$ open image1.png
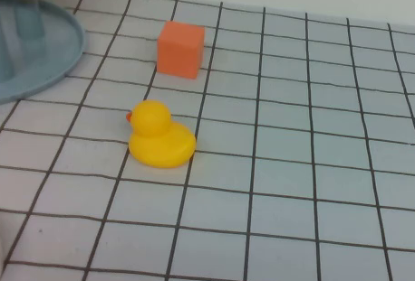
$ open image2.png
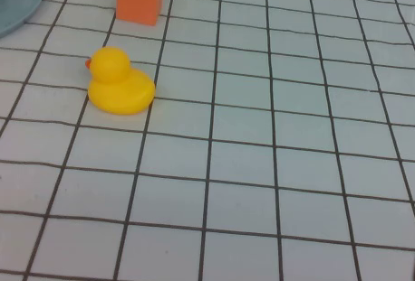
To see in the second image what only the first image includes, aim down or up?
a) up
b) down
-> a
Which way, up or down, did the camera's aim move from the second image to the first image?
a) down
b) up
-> b
